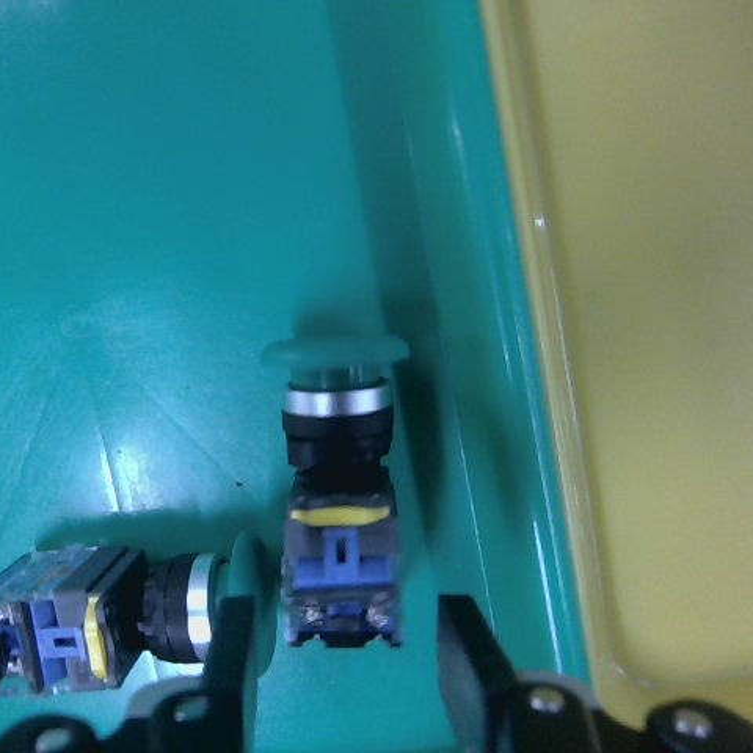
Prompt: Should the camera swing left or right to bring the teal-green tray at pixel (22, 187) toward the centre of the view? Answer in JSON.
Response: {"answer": "left"}

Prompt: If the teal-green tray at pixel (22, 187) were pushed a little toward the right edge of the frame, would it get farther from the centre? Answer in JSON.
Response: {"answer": "no"}

